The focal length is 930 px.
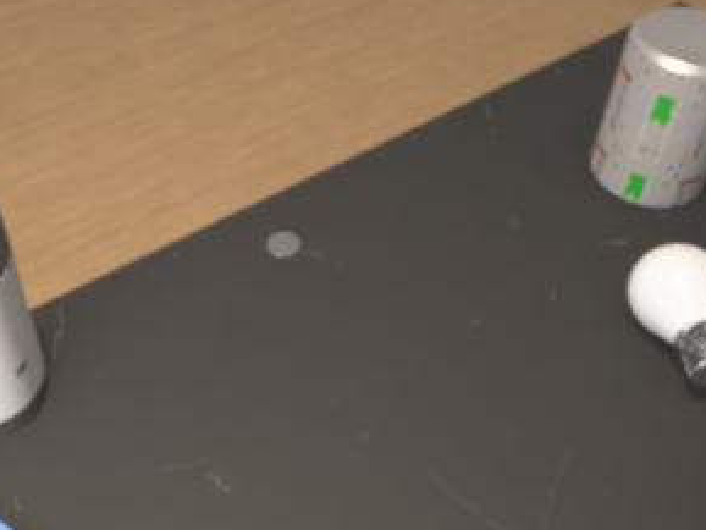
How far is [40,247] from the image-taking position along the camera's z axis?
4.674ft

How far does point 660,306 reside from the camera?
52.1cm

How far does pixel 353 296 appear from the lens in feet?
1.833

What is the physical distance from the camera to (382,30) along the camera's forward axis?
1905 mm

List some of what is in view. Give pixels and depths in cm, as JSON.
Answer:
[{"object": "bulb", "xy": [687, 308], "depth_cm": 51.3}, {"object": "can", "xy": [670, 106], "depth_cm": 56.9}]
